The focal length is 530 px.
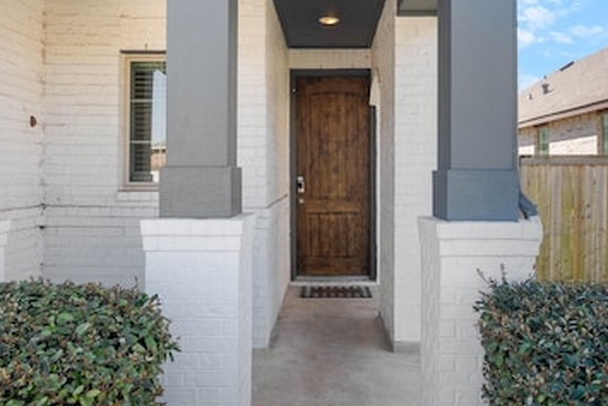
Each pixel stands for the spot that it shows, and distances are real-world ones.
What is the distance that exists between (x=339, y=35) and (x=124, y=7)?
94.5 inches

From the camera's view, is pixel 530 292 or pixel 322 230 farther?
pixel 322 230

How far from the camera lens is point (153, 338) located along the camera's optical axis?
87.4 inches

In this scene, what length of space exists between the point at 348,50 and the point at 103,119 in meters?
3.14

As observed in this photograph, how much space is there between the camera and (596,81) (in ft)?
39.1

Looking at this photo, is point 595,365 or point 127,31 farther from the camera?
point 127,31

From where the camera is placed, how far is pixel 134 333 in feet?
7.05

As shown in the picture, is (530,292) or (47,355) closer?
(47,355)

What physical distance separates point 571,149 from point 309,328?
9.85m

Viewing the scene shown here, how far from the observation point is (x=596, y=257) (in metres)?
5.75

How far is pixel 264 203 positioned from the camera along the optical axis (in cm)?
455

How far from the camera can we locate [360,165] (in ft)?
22.4

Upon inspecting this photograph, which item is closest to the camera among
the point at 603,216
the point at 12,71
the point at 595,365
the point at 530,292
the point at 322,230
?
the point at 595,365

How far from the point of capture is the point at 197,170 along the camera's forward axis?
9.16ft

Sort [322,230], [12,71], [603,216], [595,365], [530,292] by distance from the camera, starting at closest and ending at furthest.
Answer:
[595,365], [530,292], [12,71], [603,216], [322,230]

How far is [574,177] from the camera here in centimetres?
568

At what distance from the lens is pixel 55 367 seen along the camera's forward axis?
69.8 inches

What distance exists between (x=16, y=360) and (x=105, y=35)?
3445mm

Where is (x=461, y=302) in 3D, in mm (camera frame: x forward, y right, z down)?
(2658, 799, 493)

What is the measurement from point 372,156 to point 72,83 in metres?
3.44

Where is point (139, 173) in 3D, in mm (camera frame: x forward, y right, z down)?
(4716, -1437, -273)

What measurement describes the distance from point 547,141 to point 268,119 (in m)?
11.6

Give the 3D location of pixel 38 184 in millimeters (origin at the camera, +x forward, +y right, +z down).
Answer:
(4567, -2225, -177)
